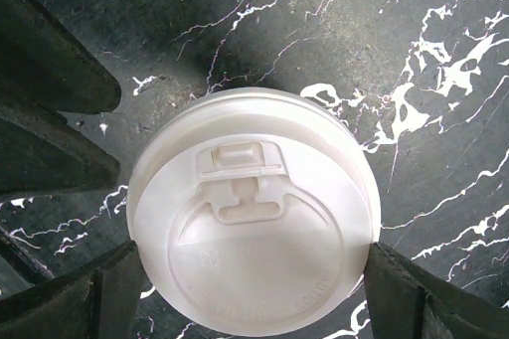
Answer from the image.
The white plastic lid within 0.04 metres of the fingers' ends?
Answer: Yes.
